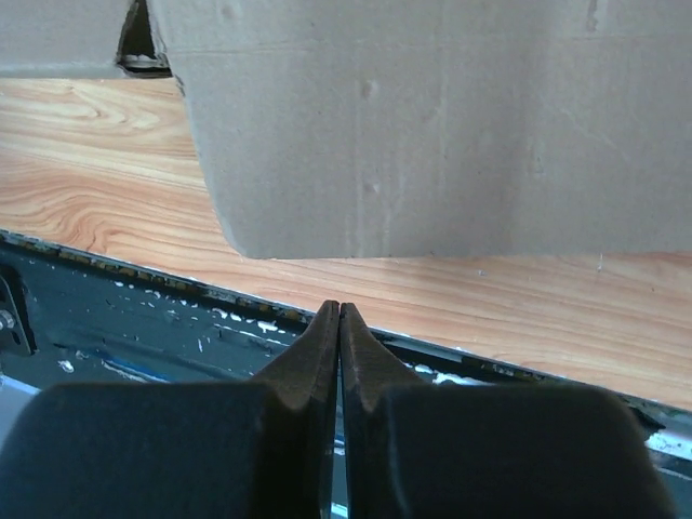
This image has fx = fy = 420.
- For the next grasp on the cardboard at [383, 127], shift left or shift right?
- right
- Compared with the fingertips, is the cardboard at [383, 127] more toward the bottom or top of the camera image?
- top
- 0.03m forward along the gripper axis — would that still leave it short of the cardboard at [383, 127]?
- no
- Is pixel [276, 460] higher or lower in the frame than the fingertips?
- lower
